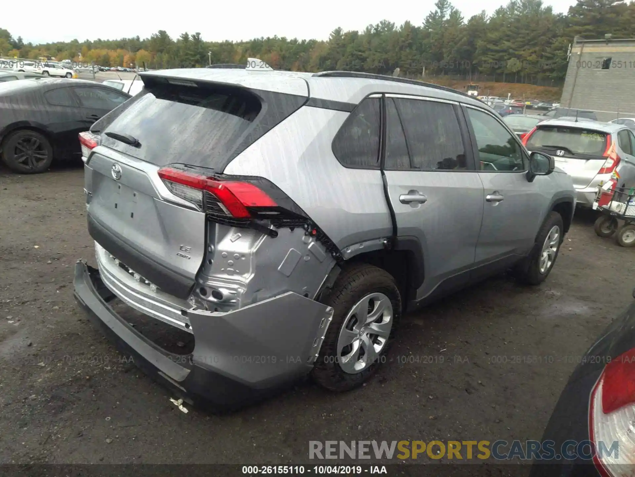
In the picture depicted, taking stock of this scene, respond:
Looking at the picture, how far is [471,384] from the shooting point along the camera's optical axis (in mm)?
3092

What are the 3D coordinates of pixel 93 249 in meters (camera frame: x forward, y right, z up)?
(4.72, -2.30, -0.12)

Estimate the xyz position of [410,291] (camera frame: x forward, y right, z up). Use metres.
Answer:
(3.19, 0.65, -0.37)

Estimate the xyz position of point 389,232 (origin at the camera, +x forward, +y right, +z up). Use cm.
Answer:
(274, 43, 4)

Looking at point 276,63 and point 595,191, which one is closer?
point 595,191

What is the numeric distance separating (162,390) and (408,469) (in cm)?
148

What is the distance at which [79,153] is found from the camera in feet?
27.0

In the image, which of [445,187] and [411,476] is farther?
[445,187]

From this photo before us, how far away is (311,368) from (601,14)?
83.3 meters

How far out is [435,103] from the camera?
3.27 m

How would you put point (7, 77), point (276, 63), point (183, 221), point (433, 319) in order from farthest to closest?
point (276, 63) → point (7, 77) → point (433, 319) → point (183, 221)

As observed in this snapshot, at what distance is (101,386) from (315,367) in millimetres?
1291

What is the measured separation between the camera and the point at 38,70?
127 ft

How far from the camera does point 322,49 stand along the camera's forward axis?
142ft

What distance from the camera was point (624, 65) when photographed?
46.7 metres

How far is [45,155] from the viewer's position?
7.91 m

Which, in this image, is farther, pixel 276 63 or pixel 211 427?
pixel 276 63

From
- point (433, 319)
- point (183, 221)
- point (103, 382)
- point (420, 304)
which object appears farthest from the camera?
point (433, 319)

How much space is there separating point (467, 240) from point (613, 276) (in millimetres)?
3030

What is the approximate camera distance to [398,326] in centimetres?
316

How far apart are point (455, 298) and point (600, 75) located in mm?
56201

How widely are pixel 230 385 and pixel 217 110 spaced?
1.39 m

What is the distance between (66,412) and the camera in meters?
2.51
